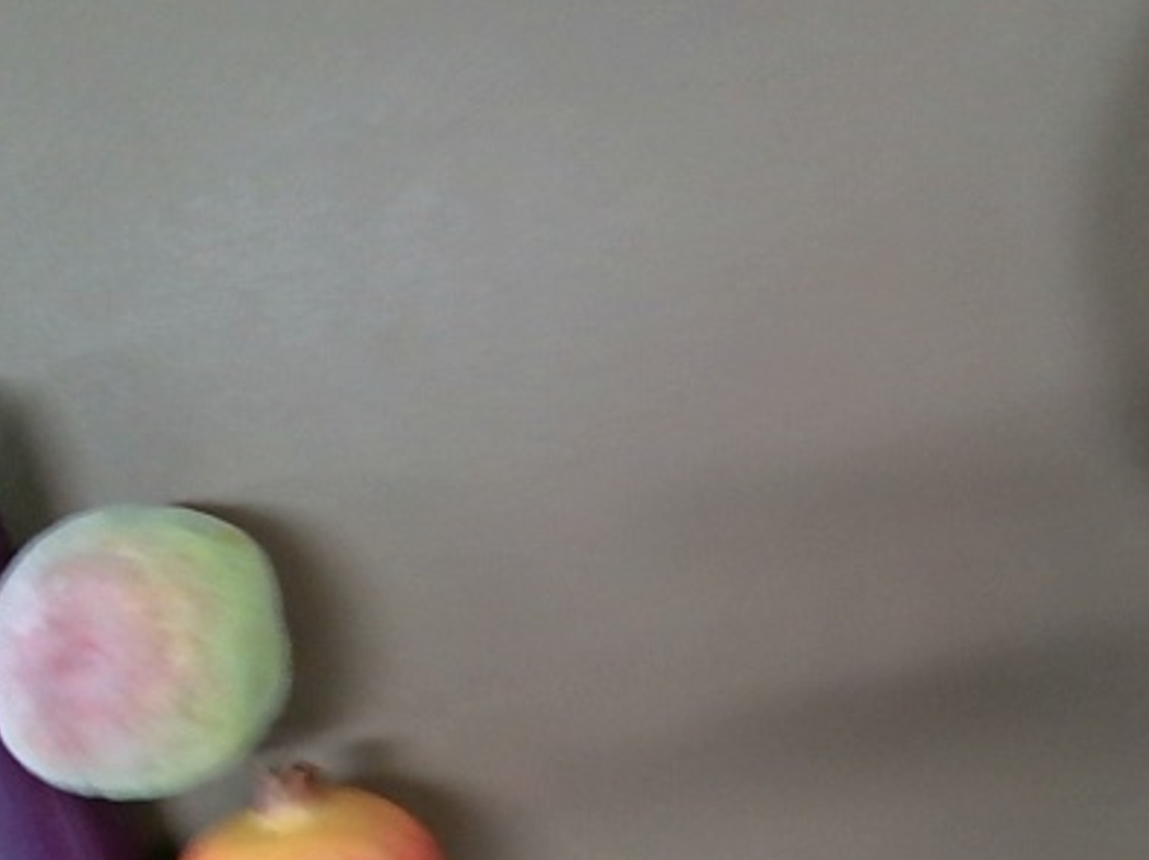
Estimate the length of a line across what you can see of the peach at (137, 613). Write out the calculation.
Physical size ≈ 7.7 cm
Endpoints: (137, 507), (137, 797)
Apparent size = 797 − 507 = 290 px
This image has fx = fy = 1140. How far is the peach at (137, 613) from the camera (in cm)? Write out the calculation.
Depth = focal length × physical size / apparent size = 1140 × 7.7 / 290 = 30.3 cm
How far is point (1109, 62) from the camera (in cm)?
30.5
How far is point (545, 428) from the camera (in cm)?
32.9
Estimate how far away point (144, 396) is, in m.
0.328
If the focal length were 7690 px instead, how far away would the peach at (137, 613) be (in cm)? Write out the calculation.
Depth = focal length × physical size / apparent size = 7690 × 7.7 / 290 = 204.2 cm
